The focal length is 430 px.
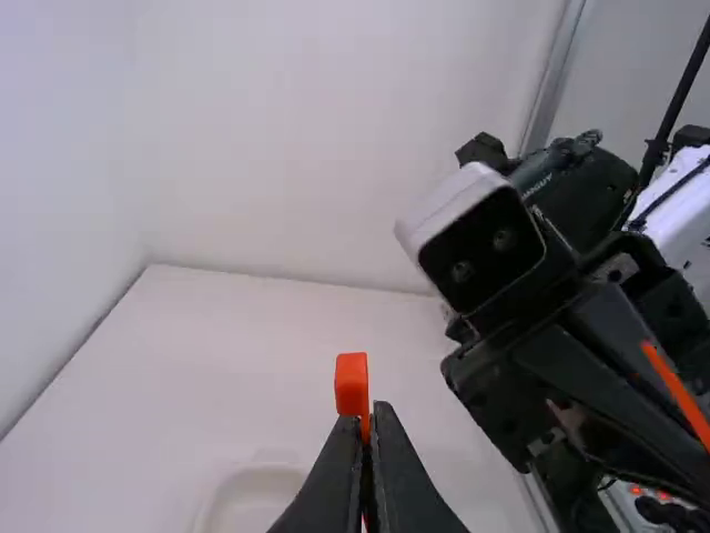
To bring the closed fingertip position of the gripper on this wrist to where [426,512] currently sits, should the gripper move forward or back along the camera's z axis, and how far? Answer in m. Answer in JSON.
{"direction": "back", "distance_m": 0.040}

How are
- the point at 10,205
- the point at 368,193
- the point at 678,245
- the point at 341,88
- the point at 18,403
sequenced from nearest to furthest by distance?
1. the point at 678,245
2. the point at 10,205
3. the point at 18,403
4. the point at 341,88
5. the point at 368,193

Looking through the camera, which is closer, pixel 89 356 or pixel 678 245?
pixel 678 245

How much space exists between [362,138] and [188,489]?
27.37 inches

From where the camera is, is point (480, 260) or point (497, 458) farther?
point (497, 458)

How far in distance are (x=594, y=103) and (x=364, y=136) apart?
0.470 m

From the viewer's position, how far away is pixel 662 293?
6.66 inches

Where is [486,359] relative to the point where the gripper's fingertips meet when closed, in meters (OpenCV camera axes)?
(0.047, 0.000, 0.073)

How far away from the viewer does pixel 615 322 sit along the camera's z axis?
0.474 ft

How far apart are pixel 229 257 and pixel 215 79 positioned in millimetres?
378

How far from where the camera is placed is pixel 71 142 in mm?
639

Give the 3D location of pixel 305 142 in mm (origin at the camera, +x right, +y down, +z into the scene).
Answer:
(-123, -266, 899)

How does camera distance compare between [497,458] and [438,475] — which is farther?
[497,458]

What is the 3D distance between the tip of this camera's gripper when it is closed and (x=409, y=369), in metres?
0.717

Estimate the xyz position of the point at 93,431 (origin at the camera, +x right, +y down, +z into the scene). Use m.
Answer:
(-0.353, 0.209, 0.558)

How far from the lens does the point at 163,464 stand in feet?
1.748

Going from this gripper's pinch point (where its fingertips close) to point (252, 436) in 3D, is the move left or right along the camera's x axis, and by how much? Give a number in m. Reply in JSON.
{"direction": "left", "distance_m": 0.155}

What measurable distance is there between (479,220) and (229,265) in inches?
36.91

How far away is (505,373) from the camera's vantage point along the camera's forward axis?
0.167 metres

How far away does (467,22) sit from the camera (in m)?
0.823

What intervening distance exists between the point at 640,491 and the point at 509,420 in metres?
0.629

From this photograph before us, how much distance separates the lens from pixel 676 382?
122 mm

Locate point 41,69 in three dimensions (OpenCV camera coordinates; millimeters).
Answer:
(-419, -261, 557)

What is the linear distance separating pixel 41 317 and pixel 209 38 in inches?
22.19

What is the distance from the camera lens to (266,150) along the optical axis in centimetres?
90.1

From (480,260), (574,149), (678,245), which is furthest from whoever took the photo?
(678,245)

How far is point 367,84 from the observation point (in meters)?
0.860
